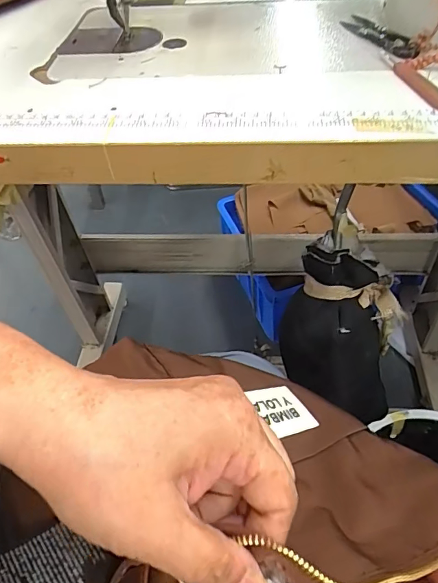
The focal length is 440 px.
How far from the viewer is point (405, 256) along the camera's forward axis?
34.56 inches

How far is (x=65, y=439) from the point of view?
15.2 cm

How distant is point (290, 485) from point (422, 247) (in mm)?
778

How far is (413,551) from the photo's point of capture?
0.759 ft

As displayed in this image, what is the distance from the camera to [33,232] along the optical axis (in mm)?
773

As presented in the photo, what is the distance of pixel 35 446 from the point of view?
15.3cm

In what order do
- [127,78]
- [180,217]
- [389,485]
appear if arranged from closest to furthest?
[389,485]
[127,78]
[180,217]

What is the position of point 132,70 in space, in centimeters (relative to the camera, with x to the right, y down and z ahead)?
(-7.8, -19.8, 39.2)

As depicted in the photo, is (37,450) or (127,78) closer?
(37,450)

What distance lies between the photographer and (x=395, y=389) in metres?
1.017

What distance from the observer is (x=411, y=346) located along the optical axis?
99.9 centimetres

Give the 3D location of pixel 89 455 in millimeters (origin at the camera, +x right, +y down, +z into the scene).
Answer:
(-44, 56, 150)

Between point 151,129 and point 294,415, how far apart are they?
0.238m

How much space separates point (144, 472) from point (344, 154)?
0.252 metres

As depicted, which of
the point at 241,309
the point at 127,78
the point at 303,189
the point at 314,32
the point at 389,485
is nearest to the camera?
the point at 389,485

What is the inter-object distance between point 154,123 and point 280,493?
0.270m

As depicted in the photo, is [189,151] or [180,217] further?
[180,217]

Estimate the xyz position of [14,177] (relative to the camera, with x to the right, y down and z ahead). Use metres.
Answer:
(-0.163, -0.090, 0.348)

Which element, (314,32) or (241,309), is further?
(241,309)

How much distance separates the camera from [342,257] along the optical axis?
1.421ft

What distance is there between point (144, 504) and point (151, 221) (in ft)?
4.748

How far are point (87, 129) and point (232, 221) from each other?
831 mm

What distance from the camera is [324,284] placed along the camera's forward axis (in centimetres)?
44.6
